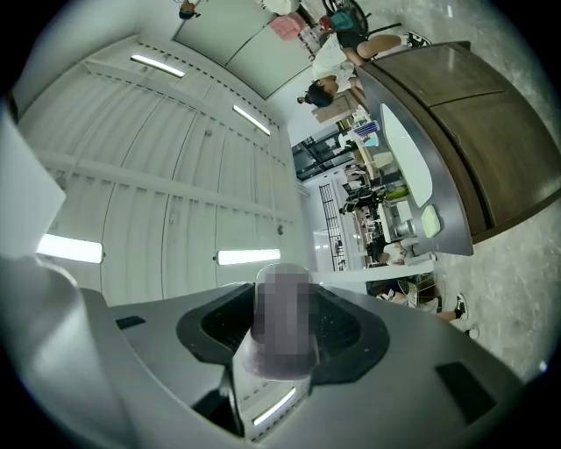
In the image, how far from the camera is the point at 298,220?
3597mm

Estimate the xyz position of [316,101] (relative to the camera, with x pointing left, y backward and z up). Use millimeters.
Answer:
(-278, -857, 976)

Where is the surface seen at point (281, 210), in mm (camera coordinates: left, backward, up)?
(8, -3240, 248)

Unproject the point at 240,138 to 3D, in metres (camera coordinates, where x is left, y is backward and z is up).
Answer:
(0.940, -2.660, 1.858)

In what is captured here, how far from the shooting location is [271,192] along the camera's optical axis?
10.052 ft

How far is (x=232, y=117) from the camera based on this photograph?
2.552m

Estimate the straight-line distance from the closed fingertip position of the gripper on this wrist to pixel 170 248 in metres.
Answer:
1.795

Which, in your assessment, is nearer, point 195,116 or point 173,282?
point 173,282

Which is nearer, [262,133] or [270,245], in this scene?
[270,245]

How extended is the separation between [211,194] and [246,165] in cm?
124.8

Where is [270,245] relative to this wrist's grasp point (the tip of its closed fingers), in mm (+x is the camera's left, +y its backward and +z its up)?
(233, -2569, -458)

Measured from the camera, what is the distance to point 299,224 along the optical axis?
3.559 metres

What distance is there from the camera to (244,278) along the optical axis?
6.566ft

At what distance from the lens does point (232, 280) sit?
1.839 metres

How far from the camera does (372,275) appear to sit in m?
2.118

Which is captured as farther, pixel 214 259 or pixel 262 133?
pixel 262 133

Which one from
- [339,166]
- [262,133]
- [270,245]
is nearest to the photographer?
[270,245]

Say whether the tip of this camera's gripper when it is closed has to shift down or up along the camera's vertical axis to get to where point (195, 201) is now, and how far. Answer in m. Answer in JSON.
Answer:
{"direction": "up", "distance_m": 0.319}

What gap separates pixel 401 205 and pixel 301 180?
653.0 centimetres

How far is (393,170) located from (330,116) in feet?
15.703

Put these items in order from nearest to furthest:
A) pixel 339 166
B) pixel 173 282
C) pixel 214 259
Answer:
pixel 173 282 < pixel 214 259 < pixel 339 166

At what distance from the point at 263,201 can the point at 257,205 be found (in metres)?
0.452

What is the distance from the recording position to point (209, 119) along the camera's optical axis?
206.7cm

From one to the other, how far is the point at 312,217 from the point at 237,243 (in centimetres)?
656.6

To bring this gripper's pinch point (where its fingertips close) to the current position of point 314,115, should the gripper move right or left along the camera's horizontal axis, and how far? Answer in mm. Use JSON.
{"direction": "right", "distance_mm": 1111}

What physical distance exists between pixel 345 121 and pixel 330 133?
3.613 feet

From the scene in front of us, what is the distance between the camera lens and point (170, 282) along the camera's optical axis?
1.182 m
